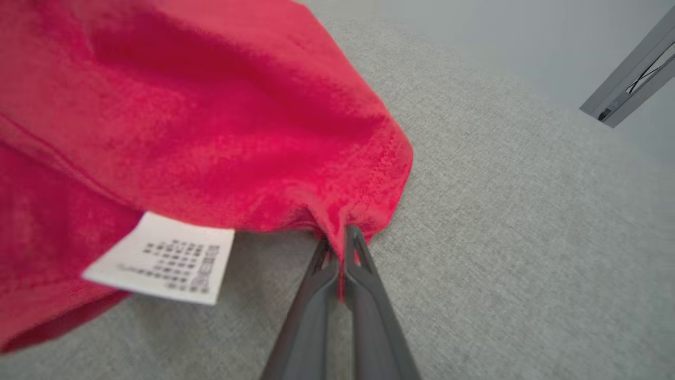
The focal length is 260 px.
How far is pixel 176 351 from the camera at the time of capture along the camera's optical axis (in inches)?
3.46

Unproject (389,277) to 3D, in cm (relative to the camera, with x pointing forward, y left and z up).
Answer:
(10.5, -2.2, -3.6)

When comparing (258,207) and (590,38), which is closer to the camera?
(258,207)

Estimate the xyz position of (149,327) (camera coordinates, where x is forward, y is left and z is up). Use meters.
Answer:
(0.090, 0.066, -0.049)

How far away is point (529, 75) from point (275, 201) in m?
0.527

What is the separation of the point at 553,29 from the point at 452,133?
40.0cm

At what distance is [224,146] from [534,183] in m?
0.168

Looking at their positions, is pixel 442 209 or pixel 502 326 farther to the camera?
pixel 442 209

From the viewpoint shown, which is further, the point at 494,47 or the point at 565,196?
the point at 494,47

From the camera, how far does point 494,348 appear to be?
0.311 ft

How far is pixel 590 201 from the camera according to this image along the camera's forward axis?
0.147m

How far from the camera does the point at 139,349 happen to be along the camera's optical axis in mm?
88

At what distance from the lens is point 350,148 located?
0.423ft

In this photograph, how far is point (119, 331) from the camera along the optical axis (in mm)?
89

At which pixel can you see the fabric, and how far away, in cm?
(253,115), 12.2 cm

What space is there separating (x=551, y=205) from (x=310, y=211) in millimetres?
134

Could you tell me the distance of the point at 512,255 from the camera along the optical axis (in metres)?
0.117

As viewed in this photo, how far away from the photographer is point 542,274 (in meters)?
0.114
